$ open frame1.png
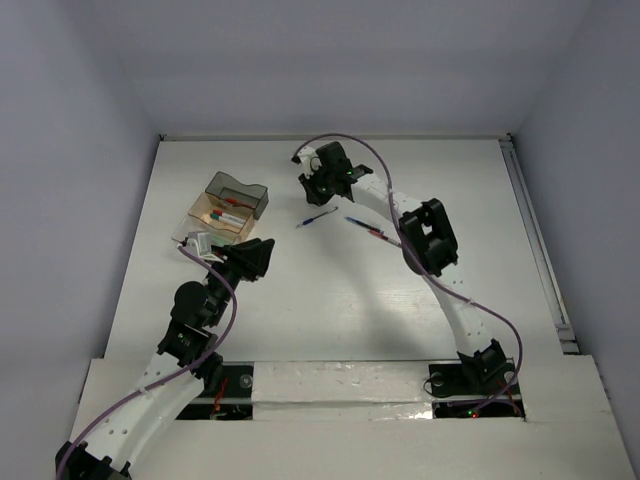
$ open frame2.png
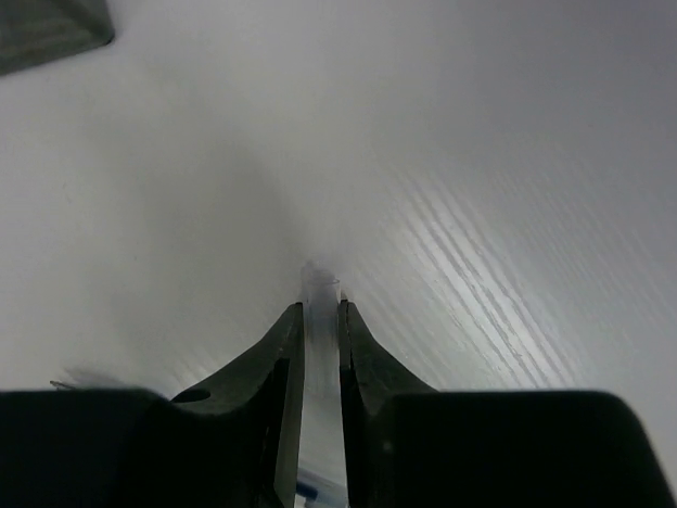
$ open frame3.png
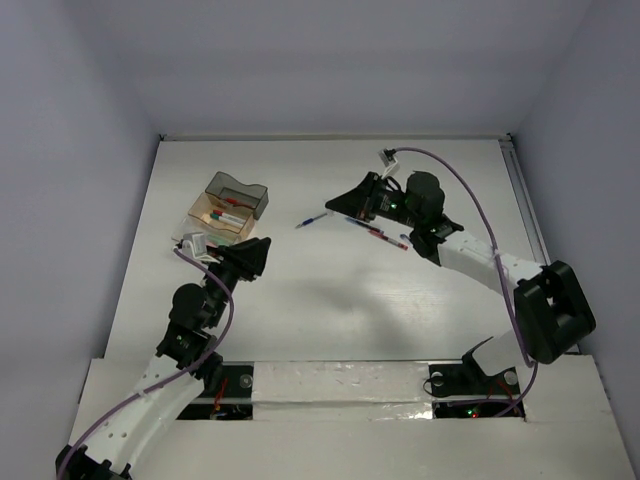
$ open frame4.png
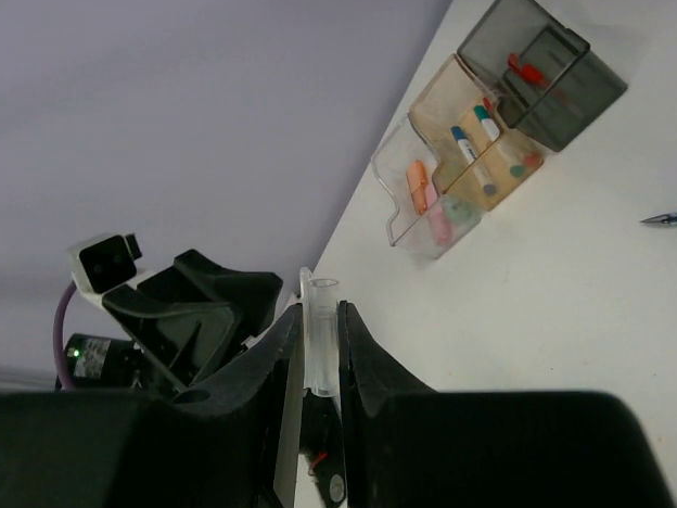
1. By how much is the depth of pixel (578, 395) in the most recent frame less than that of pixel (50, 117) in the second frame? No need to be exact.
12 centimeters
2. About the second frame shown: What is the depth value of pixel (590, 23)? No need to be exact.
14 centimeters
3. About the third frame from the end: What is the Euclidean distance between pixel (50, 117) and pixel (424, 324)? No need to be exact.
15 centimeters
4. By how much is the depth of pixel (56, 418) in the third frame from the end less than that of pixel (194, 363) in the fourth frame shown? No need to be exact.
28 centimeters
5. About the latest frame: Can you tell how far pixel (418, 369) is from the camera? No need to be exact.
46 centimeters
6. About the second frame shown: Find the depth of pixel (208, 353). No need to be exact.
15 centimeters
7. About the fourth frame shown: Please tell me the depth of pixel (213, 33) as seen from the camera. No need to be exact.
58 centimeters
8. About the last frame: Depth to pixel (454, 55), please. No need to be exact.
47 centimeters
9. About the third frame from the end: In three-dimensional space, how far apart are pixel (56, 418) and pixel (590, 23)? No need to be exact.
18 centimeters
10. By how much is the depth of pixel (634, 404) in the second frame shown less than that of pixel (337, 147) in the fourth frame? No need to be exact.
56 centimeters
